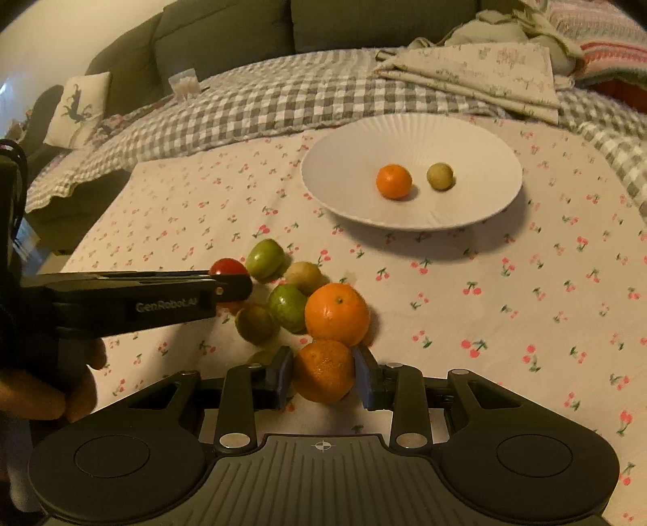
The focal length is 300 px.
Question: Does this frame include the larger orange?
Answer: yes

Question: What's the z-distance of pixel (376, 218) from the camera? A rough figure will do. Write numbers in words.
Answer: two hundred thirty-five millimetres

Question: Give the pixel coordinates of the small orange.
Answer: (323, 370)

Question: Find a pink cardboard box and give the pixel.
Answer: no pink cardboard box in view

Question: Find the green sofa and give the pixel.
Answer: (226, 43)

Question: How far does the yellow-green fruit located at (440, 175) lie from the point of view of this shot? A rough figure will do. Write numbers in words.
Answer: two hundred sixty-one millimetres

